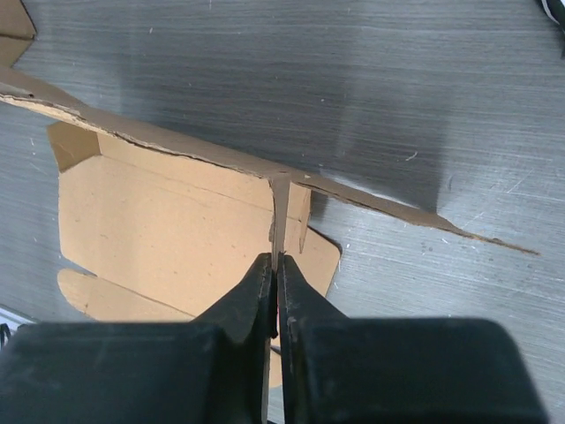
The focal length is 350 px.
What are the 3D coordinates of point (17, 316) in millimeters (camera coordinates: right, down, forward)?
(-493, 190, 649)

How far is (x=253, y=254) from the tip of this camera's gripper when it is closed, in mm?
262

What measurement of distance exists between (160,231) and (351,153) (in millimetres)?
261

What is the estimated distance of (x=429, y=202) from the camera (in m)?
0.33

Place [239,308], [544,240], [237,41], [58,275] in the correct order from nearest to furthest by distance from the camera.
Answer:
[239,308], [544,240], [237,41], [58,275]

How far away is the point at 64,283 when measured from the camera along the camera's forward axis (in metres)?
0.56

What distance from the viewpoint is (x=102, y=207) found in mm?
473

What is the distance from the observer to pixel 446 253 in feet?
1.11

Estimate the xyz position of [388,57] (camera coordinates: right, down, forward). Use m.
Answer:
(0.100, -0.143, 0.311)

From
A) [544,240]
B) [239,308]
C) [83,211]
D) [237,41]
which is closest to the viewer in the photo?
[239,308]

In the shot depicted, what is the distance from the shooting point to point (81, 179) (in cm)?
47.1

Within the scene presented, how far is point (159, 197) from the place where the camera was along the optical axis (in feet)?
1.41

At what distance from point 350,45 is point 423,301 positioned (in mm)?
265

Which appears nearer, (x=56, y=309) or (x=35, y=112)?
(x=35, y=112)

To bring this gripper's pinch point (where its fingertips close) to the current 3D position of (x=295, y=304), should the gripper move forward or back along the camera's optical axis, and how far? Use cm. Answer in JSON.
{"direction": "back", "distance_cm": 6.1}

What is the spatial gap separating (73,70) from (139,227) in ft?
0.72

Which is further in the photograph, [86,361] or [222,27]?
[222,27]

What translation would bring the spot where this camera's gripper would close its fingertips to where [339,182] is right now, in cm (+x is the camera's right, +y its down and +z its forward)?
(6.6, -5.2, 20.9)

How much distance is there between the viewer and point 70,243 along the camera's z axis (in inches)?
20.72

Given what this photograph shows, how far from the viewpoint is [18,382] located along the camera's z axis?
0.03 m

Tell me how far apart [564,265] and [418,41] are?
236mm

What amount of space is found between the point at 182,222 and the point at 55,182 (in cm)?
24.0

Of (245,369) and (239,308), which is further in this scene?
(239,308)

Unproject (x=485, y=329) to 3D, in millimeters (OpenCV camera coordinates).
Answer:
(21, 12, 35)

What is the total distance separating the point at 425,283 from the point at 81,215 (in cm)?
46.2

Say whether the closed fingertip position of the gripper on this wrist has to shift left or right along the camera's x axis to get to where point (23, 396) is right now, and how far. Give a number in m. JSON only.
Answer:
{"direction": "left", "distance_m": 0.020}

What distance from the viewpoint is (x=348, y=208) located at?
1.192ft
